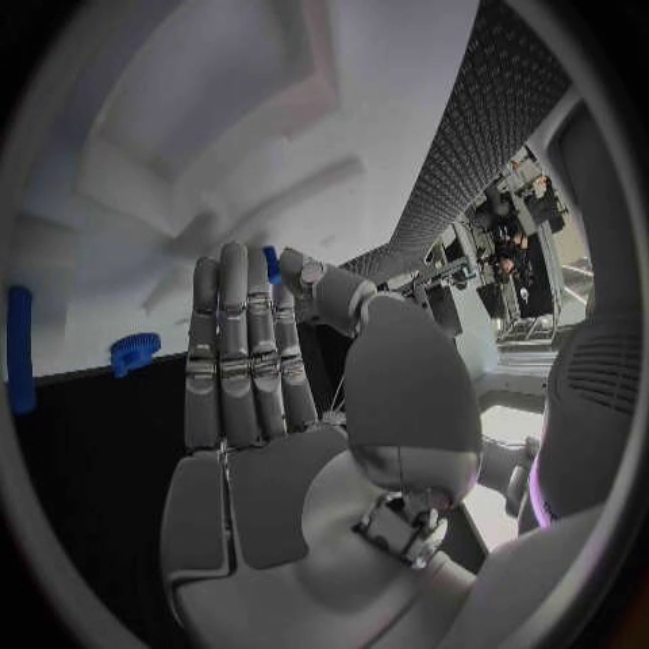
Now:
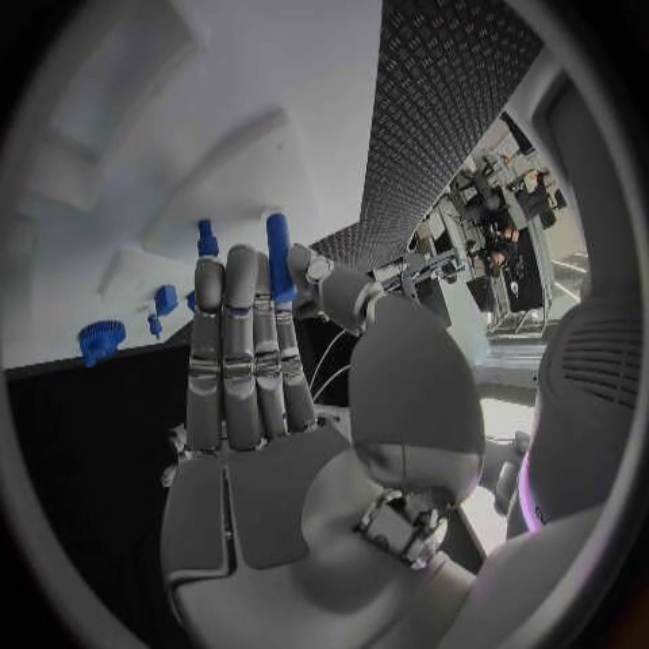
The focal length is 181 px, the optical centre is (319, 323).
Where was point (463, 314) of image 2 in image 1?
[473, 321]
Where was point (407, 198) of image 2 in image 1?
[432, 219]
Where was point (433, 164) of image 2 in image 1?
[458, 192]
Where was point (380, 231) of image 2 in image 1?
[402, 246]
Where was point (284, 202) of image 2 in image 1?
[335, 229]
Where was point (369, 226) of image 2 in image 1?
[395, 244]
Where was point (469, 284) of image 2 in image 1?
[479, 291]
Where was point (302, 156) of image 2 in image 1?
[360, 192]
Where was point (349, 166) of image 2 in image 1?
[393, 200]
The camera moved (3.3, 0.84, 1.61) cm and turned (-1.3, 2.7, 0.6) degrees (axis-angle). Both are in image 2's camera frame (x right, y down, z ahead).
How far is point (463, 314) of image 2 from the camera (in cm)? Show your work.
Match in image 1: (473, 321)
Lens distortion: too large to triangulate
Depth ≈ 248.1 cm
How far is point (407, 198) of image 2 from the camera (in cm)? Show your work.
Match in image 1: (432, 219)
Lens distortion: too large to triangulate
Depth ≈ 20.5 cm
